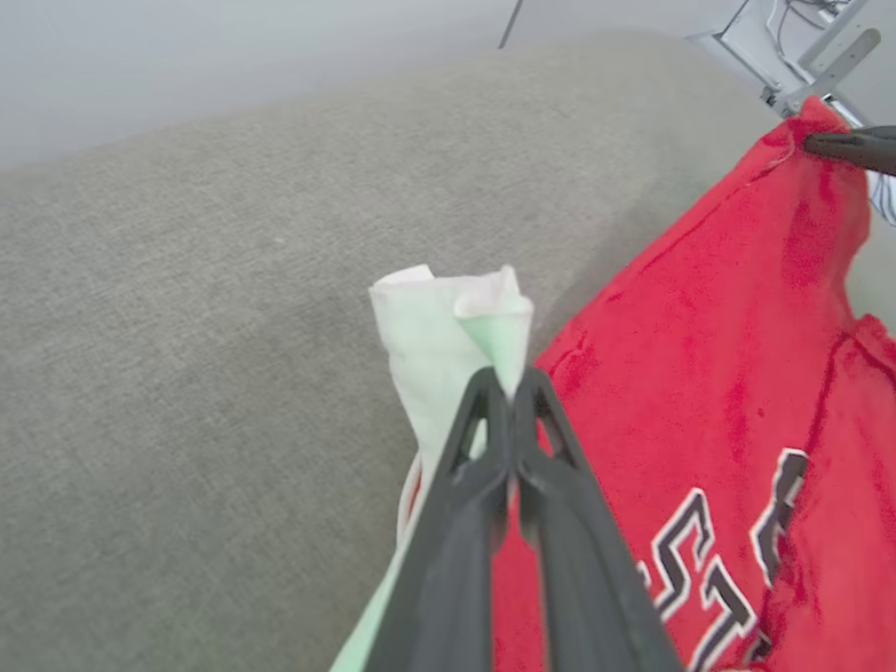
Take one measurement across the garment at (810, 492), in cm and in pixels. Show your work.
Actual size ≈ 25.3 cm
Opposite edges: (679, 221), (895, 667)
Size in the image = √((895 - 679)² + (667 - 221)²) = 496 px
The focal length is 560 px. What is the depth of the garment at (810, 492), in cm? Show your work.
Depth = focal length × actual size / size in the image = 560 × 25.3 / 496 = 28.6 cm
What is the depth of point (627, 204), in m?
0.352
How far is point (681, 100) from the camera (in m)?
0.463
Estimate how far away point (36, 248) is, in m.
0.222
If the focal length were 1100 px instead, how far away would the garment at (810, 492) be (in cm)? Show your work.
Depth = focal length × actual size / size in the image = 1100 × 25.3 / 496 = 56.1 cm
